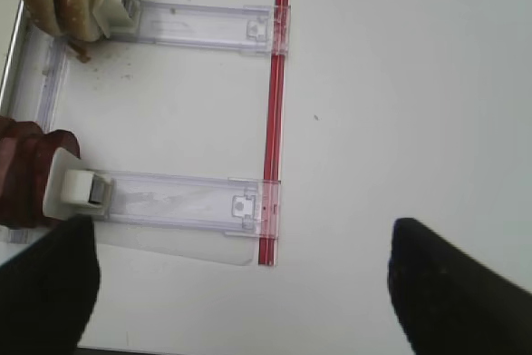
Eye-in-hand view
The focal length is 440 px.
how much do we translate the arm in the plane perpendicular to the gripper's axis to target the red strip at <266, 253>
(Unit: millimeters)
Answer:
right 16 millimetres / down 109 millimetres
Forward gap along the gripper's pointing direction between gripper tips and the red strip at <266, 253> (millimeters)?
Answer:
142 millimetres
